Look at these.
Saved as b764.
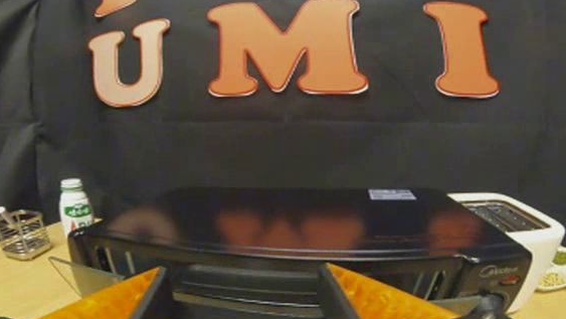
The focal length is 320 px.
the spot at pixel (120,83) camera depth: 77 centimetres
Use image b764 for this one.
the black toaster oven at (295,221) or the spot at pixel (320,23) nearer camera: The black toaster oven at (295,221)
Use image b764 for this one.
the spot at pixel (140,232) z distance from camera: 26 centimetres
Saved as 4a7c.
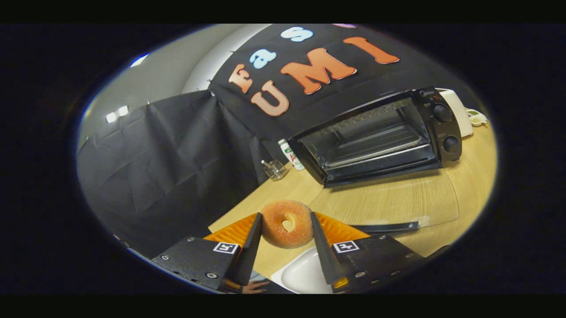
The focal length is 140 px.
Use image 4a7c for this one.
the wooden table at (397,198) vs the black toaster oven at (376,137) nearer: The wooden table
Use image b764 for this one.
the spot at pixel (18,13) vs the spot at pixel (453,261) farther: The spot at pixel (18,13)
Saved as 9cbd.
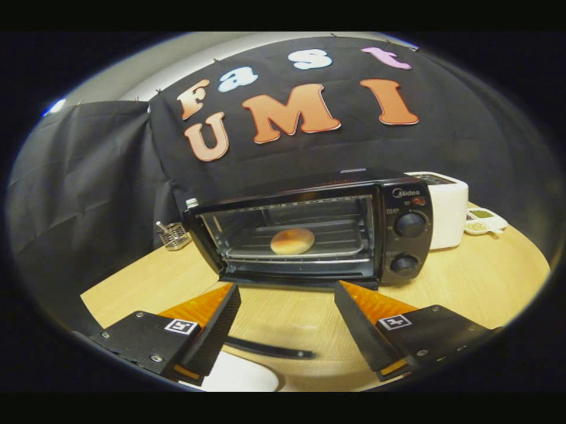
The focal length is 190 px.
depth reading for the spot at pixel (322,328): 22 centimetres
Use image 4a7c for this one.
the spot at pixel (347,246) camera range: 7 centimetres
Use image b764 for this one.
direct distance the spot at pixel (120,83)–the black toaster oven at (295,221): 72 centimetres
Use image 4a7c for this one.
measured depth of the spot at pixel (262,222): 14 centimetres
